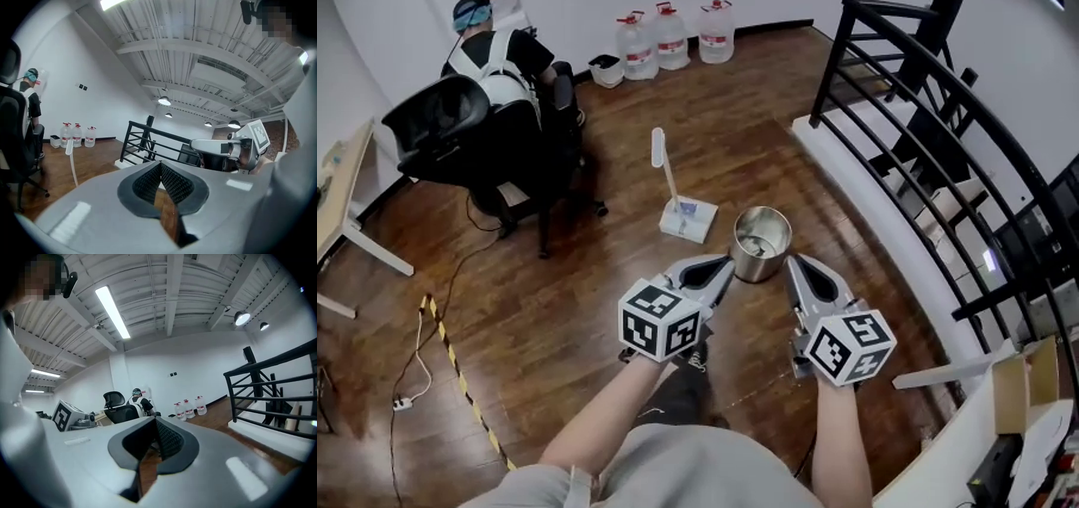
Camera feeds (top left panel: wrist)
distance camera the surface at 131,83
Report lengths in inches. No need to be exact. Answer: Roughly 106 in
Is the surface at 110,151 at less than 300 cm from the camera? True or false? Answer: True
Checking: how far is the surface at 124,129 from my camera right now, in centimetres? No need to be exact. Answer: Roughly 332 cm
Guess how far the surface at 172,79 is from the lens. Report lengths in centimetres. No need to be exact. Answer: Roughly 271 cm
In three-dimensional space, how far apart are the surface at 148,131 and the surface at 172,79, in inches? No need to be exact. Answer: Roughly 98 in
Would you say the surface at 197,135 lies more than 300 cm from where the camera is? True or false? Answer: True
